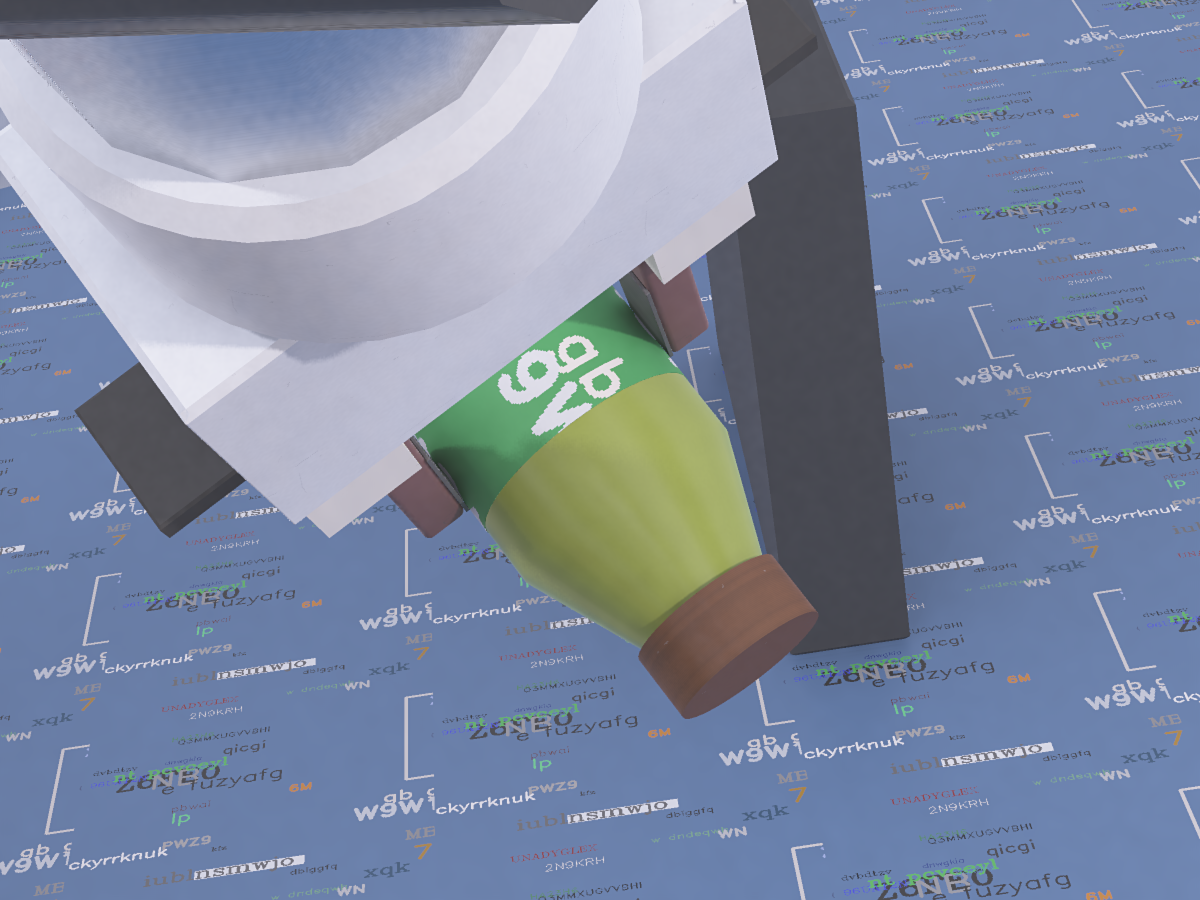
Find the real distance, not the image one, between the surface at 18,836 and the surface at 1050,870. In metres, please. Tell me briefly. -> Roughly 0.72 metres in a straight line.
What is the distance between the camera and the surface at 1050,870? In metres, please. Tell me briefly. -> Looks like 1.75 metres.
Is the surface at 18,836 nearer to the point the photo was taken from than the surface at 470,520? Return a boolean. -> True
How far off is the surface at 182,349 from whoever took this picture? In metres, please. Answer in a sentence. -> It's 0.34 metres away.
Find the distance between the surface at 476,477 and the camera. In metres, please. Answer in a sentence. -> The depth is 0.49 metres.
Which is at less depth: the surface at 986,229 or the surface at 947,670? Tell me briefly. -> Should be the surface at 947,670.
